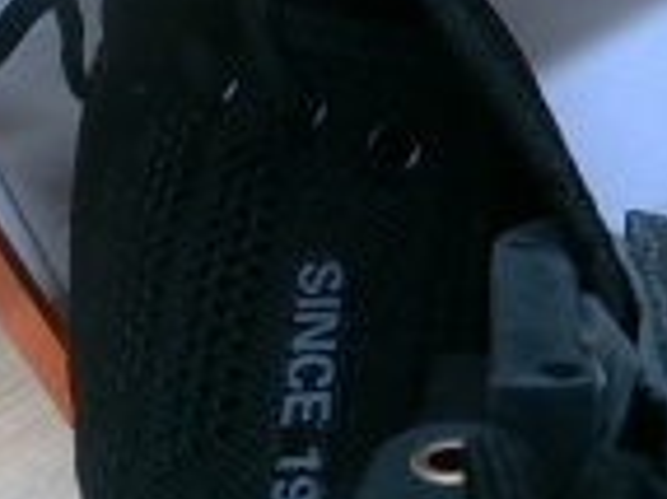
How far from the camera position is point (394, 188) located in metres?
0.14

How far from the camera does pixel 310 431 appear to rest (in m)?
0.12

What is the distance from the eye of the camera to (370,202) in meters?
0.14

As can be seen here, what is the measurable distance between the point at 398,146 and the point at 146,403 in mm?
49

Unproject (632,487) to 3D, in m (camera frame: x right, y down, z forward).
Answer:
(0.024, 0.019, 0.079)

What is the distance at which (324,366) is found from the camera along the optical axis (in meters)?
0.13

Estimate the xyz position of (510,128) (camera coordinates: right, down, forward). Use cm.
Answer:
(2.3, -1.6, 12.9)

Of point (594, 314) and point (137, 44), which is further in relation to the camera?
point (137, 44)

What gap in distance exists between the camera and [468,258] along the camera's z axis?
0.14 m

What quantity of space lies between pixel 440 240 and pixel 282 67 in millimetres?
33

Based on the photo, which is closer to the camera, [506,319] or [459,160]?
[506,319]

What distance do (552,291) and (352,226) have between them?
38mm

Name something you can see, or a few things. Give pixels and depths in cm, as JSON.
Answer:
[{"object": "black shoe", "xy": [258, 263], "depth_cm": 13.7}]

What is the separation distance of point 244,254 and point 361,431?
0.099ft

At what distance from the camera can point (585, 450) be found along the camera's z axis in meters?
0.09

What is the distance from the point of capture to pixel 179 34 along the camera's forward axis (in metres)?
0.16

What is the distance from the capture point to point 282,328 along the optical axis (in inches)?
5.20
